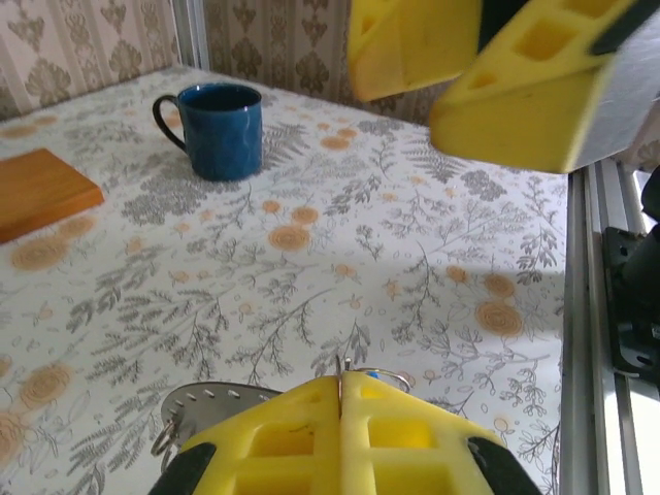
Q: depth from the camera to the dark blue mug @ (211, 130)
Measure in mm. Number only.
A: 410
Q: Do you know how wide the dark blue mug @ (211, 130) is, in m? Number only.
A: 0.117
